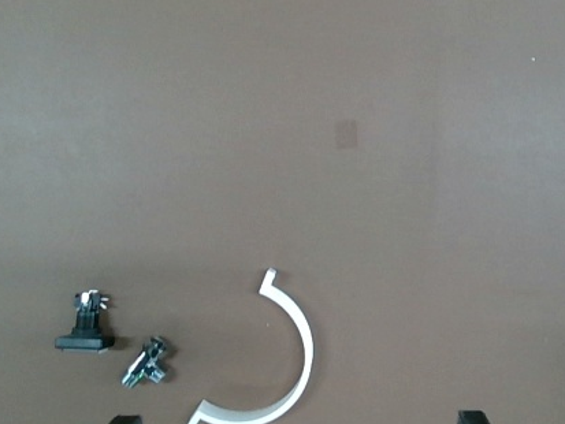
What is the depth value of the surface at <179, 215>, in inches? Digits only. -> 23.1
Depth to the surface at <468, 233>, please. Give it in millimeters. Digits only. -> 555
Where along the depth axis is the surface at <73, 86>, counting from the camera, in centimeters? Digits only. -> 59.2
